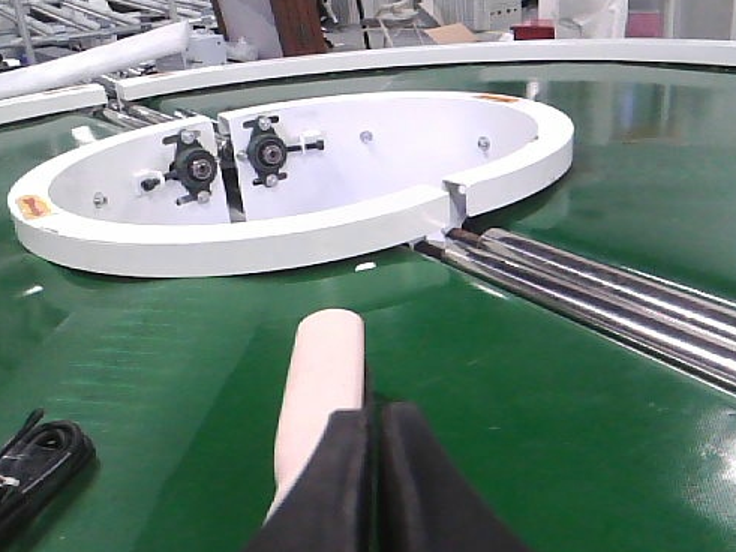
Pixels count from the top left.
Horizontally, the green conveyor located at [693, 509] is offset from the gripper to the right.
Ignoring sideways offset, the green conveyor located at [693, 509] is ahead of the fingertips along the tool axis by 17 centimeters.
